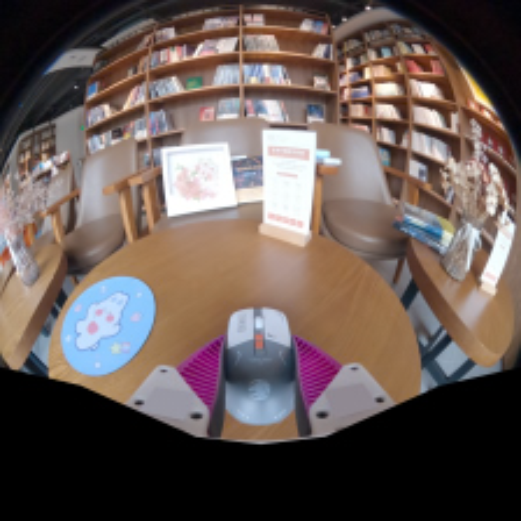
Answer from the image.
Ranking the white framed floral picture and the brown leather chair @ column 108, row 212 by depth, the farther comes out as the brown leather chair.
